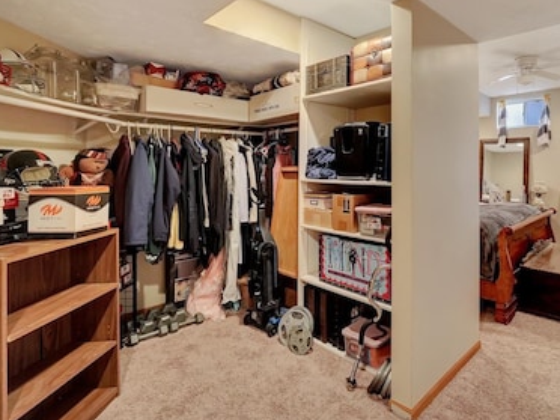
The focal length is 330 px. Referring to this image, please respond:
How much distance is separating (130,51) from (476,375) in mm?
3253

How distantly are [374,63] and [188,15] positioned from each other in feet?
3.59

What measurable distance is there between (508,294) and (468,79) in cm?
185

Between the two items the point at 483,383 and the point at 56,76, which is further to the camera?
the point at 56,76

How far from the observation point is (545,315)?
2.57 metres

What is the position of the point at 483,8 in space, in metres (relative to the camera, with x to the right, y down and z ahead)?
(1.11, -1.10, 1.48)

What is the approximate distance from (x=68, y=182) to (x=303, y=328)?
1861mm

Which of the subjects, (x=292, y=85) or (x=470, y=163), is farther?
(x=292, y=85)

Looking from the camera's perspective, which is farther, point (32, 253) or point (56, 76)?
point (56, 76)

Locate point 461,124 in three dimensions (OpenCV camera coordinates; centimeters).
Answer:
(119, -56, 188)

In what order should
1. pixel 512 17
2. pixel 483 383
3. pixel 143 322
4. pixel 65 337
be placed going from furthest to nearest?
pixel 143 322, pixel 65 337, pixel 483 383, pixel 512 17

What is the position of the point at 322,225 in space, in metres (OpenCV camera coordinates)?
(0.35, 0.09, 2.39)

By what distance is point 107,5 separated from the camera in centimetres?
185

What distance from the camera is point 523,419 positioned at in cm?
161

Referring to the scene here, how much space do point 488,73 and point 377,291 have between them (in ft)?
11.3

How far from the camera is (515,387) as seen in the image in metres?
1.84

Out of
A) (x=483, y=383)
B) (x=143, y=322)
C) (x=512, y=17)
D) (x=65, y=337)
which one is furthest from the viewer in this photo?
(x=143, y=322)

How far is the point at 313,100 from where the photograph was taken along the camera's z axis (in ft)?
7.80

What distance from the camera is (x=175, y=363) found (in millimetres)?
2503

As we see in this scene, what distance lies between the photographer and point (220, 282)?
10.6 ft

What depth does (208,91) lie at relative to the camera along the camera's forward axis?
290 centimetres

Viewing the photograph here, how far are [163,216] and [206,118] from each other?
2.85ft

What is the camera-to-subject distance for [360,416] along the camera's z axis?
5.94 ft
